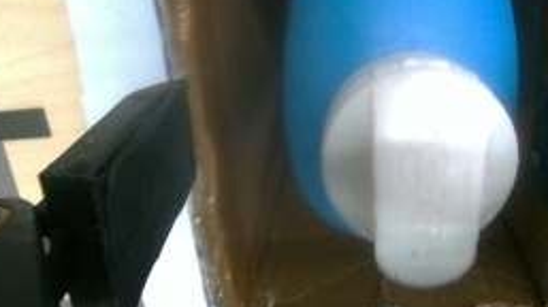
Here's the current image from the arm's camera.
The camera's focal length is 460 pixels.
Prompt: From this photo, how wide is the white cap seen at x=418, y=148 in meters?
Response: 0.031

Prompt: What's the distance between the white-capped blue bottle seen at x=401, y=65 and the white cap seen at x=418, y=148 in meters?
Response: 0.015

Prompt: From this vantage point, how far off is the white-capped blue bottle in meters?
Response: 0.076

